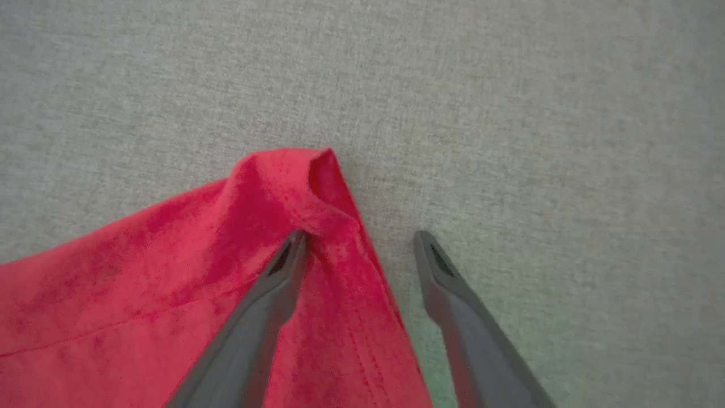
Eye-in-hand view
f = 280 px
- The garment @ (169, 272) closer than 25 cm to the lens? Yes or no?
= yes
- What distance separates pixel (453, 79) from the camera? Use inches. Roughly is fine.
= 4
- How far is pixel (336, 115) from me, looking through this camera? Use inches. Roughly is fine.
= 4
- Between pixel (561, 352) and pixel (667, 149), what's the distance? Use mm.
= 98
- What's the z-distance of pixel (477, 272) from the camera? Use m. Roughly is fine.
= 0.10
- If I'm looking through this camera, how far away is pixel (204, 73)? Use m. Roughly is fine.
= 0.11
